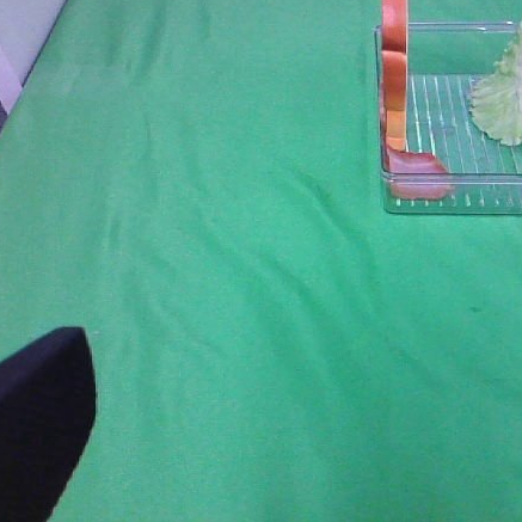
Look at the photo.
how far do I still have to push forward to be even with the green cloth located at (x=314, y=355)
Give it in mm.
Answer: 223
